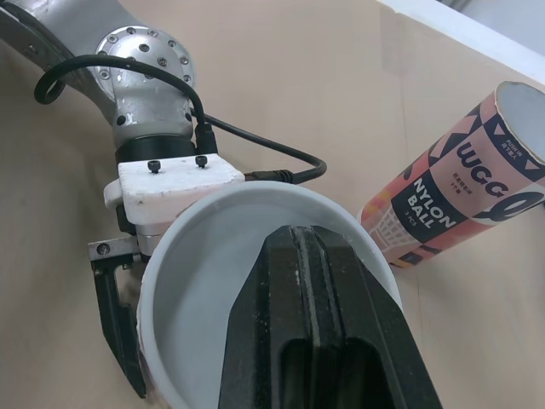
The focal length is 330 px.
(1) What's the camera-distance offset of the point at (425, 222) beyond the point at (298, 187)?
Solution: Approx. 12 centimetres.
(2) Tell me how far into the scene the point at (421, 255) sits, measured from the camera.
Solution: Approx. 24 centimetres.
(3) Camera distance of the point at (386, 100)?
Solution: Approx. 39 centimetres.
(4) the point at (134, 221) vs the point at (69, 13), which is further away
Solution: The point at (69, 13).
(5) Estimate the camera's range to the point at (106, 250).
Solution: Approx. 18 centimetres.
